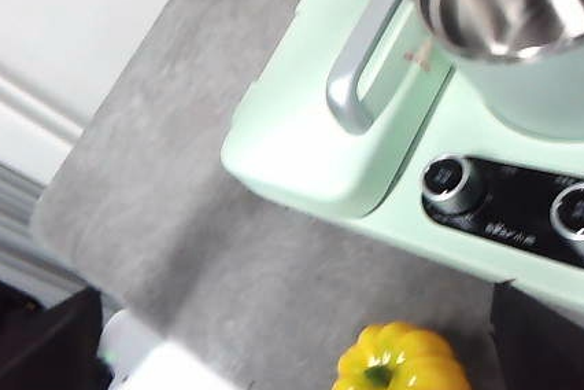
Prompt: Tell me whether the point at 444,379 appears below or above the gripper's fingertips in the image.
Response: below

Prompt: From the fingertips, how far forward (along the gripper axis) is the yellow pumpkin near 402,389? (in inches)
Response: 6.8 in

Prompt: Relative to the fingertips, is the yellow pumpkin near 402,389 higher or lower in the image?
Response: lower

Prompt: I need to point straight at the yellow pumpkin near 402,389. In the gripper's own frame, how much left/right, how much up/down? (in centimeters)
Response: 5.9 cm to the right, 17.5 cm down

